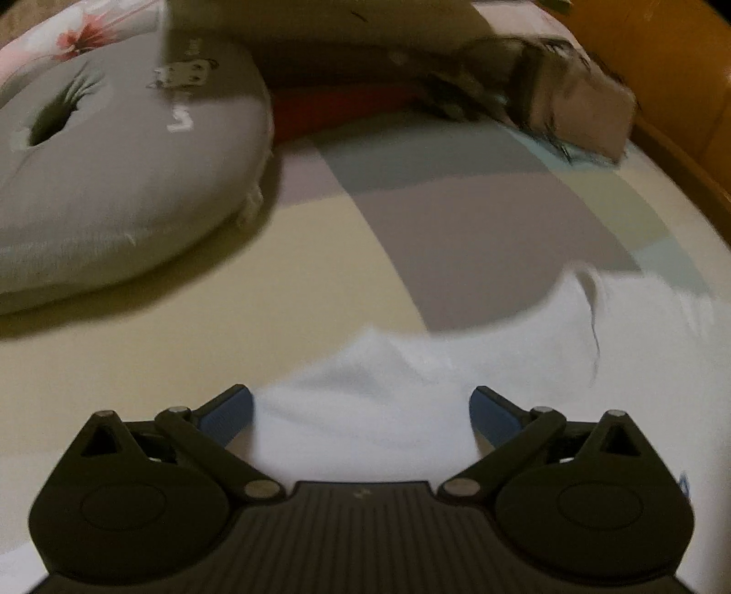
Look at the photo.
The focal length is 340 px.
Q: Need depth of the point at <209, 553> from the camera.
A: 4.1 centimeters
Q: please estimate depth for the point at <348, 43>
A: 32.2 centimeters
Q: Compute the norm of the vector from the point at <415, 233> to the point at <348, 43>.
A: 30.2 centimeters
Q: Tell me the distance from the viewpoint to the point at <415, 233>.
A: 21.0 centimeters
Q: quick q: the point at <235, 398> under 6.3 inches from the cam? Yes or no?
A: yes
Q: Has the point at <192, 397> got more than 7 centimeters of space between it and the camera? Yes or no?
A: yes
